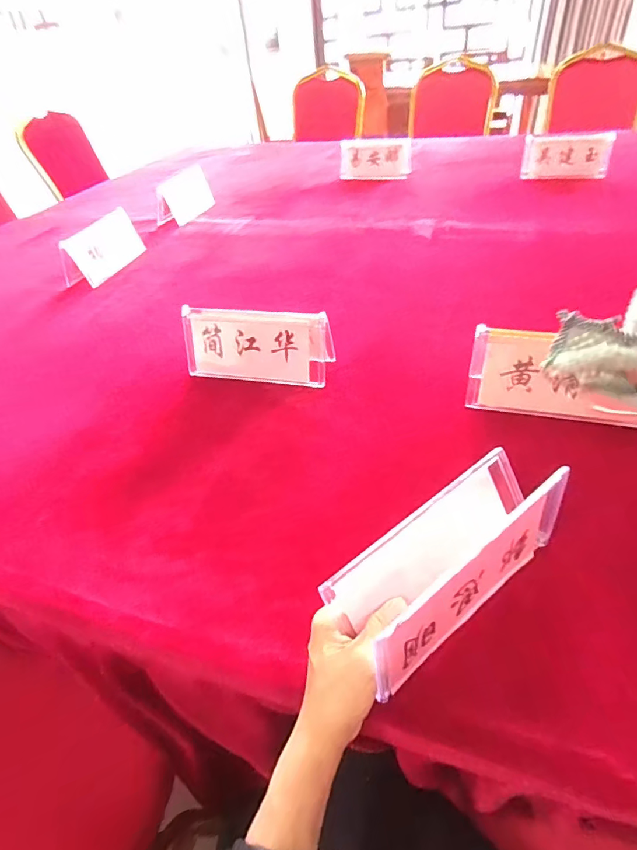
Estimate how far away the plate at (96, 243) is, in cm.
105.1
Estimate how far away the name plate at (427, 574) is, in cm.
37.9
